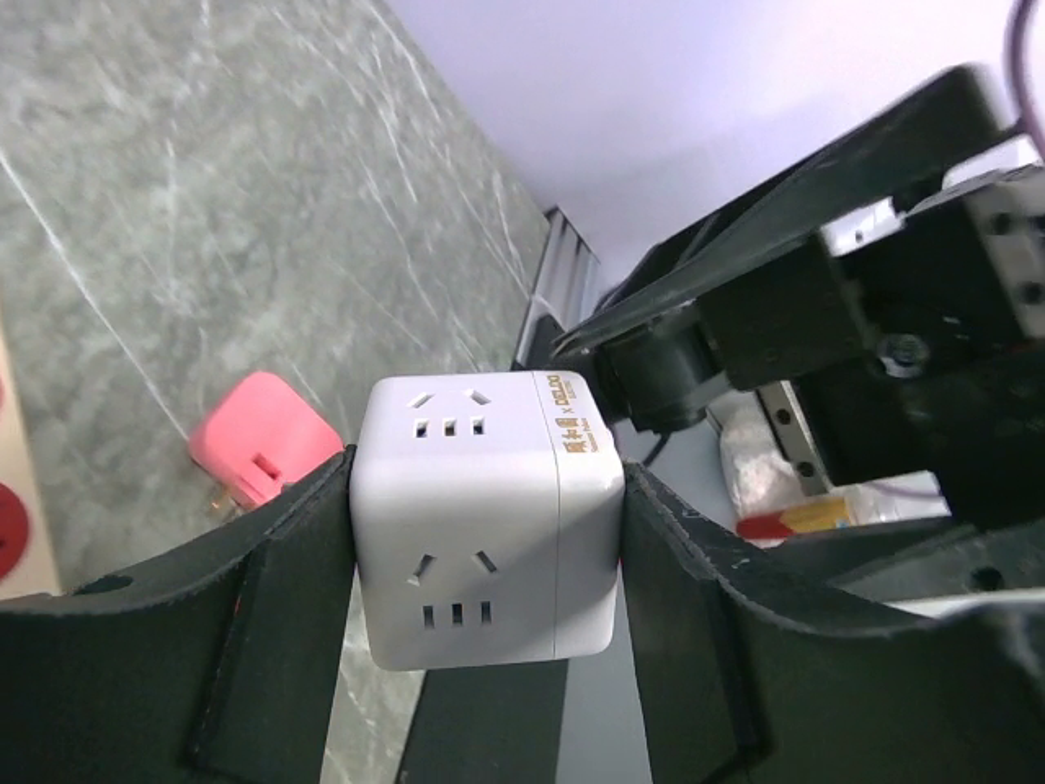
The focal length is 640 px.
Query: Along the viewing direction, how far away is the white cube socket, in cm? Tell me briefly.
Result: 13.0 centimeters or so.
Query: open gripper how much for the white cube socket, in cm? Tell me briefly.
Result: 5.5 centimeters or so.
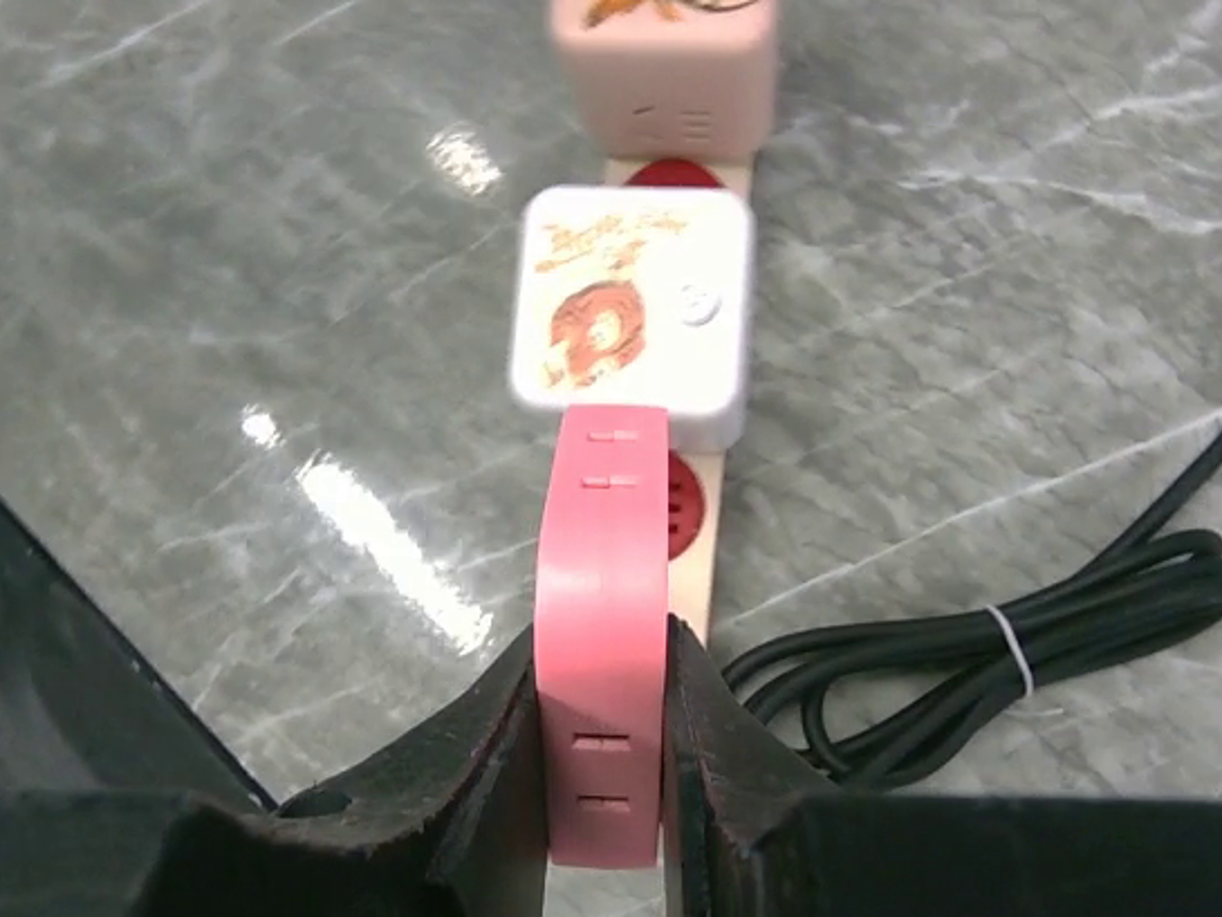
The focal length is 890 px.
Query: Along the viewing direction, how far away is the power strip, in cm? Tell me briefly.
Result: 26.6 centimeters or so.
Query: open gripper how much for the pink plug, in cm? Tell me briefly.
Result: 1.6 centimeters or so.
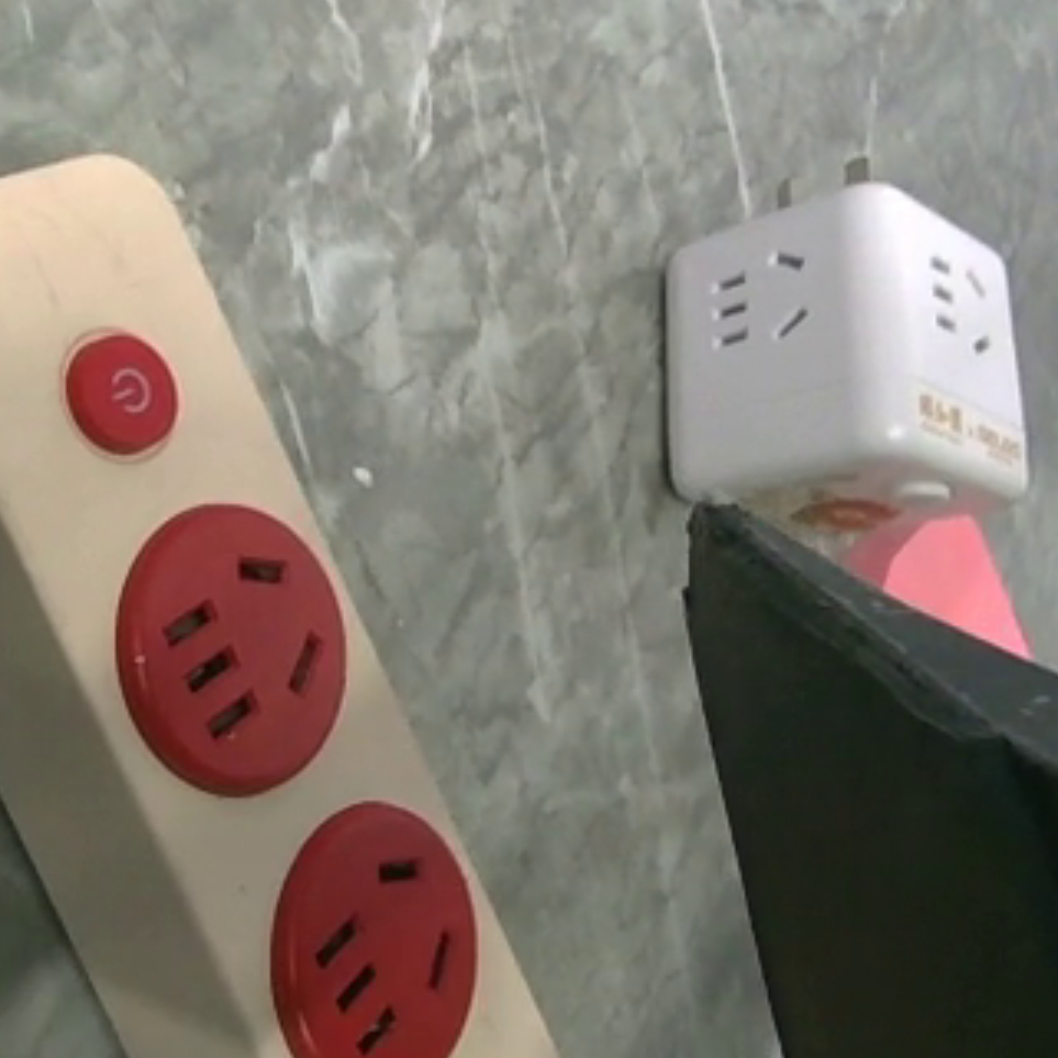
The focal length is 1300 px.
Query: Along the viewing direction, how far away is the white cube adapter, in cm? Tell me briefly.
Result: 24.6 centimeters or so.
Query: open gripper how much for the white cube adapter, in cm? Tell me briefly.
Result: 7.2 centimeters or so.
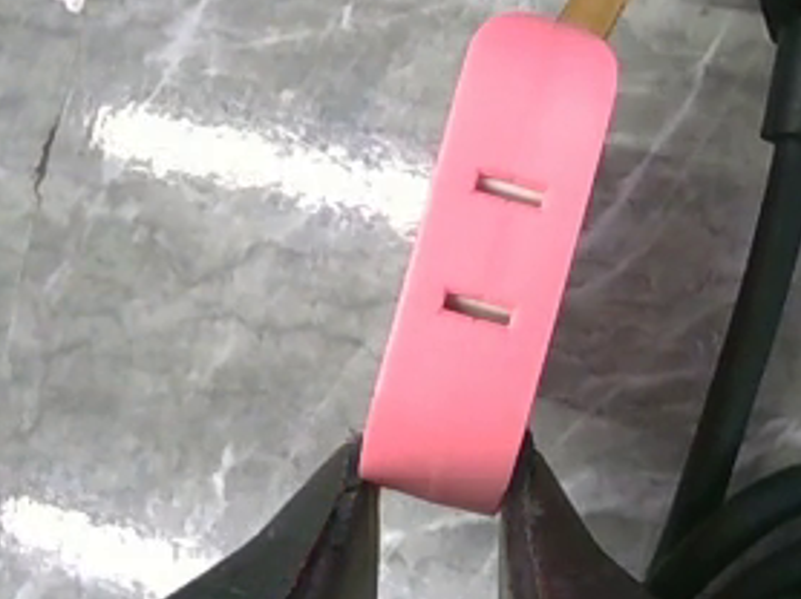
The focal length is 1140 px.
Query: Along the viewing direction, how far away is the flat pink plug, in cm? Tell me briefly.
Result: 11.8 centimeters or so.
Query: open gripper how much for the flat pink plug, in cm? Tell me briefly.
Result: 1.6 centimeters or so.
